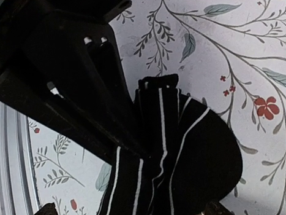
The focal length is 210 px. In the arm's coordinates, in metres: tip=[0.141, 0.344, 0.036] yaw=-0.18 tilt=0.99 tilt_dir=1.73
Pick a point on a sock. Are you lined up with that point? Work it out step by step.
Sock: at (182, 155)
Where the gripper would land if lowered straight down: (130, 214)
Offset right in the image ~ 0.024 m
Offset up in the image ~ 0.031 m
Image right, in the arm's axes = (cos(yaw), sin(yaw)) = (cos(-0.18), sin(-0.18)) = (0.984, -0.179)
Image up, in the arm's axes = (-sin(yaw), cos(yaw)) = (0.179, 0.984)
Move = offset right * image right + offset up * image up = 0.024 * (0.984, -0.179) + 0.031 * (0.179, 0.984) = (0.029, 0.026) m
Goal = tip + move = (0.141, 0.344) + (0.029, 0.026) = (0.170, 0.370) m
Length of the move = sqrt(0.029**2 + 0.026**2) = 0.039 m
Lined up (within 0.02 m)? 0.039 >= 0.02, so no
